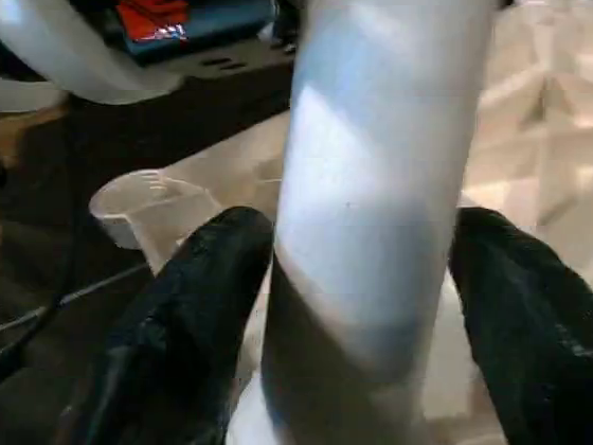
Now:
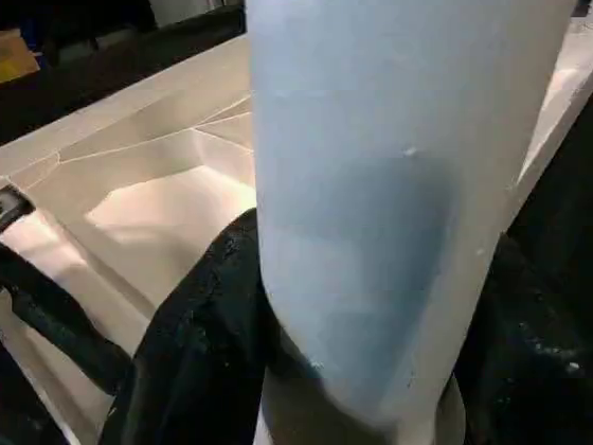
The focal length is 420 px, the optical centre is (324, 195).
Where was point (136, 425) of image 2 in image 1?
on the gripper
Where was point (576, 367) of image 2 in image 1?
on the gripper
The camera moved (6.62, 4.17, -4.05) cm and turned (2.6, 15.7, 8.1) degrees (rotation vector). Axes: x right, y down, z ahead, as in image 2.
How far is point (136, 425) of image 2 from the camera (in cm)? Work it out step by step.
In image 1: it moves with the camera, so can't triangulate
Depth by eye ≈ 5.1 cm
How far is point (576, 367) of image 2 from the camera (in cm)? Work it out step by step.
In image 1: it moves with the camera, so can't triangulate
Depth by eye ≈ 5.6 cm
